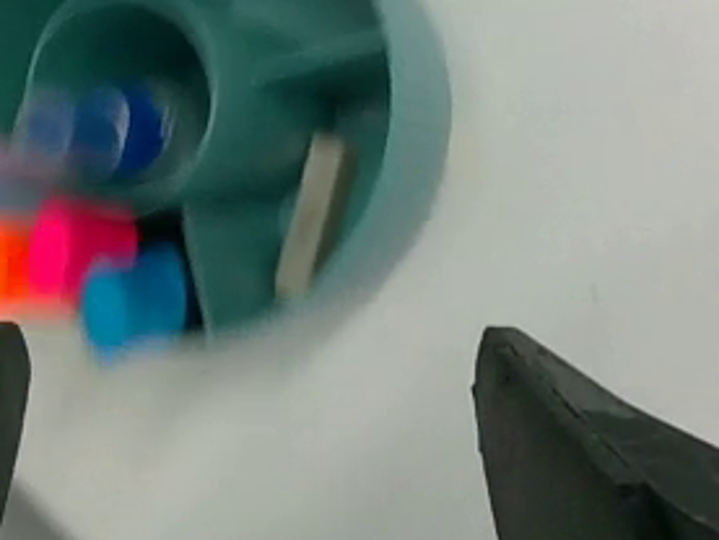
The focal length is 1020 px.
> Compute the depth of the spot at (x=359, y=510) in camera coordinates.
approximately 39.3 centimetres
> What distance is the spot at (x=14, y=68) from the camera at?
approximately 37.0 centimetres
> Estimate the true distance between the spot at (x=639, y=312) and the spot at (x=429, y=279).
approximately 7.4 centimetres
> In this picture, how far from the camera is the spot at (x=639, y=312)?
approximately 35.3 centimetres
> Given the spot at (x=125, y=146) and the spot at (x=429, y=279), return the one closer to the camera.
the spot at (x=125, y=146)
